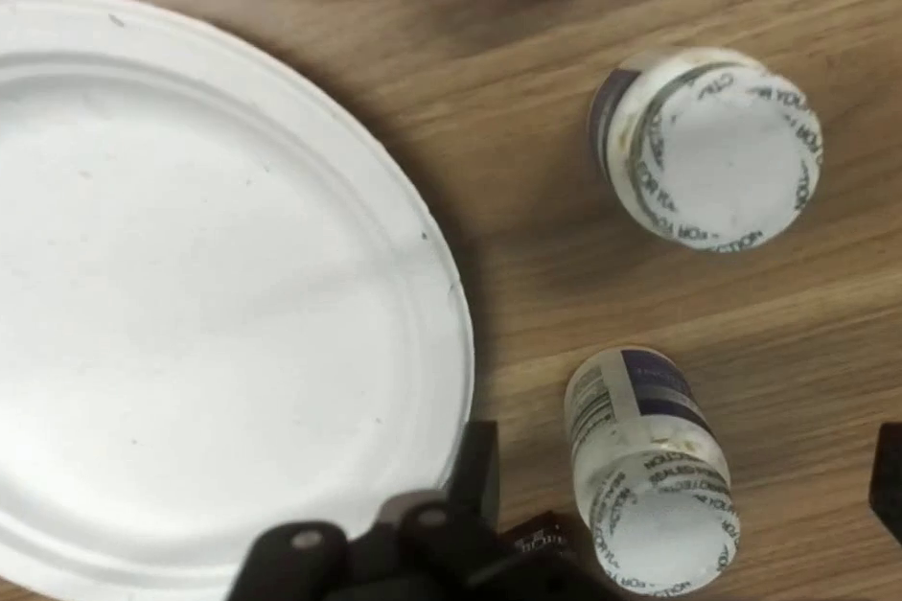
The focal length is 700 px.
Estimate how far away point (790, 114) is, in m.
0.15
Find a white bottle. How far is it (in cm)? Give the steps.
Position in the image: (653, 482)
Edges: (575, 491), (721, 449)
Size in the image = sqrt((721 - 575)^2 + (491 - 449)^2) = 152 px
Physical size: about 4.4 cm
Depth = focal length * physical size / size in the image = 700 * 4.4 / 152 = 20.3 cm
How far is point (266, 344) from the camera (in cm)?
24.7
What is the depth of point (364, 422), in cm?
26.0
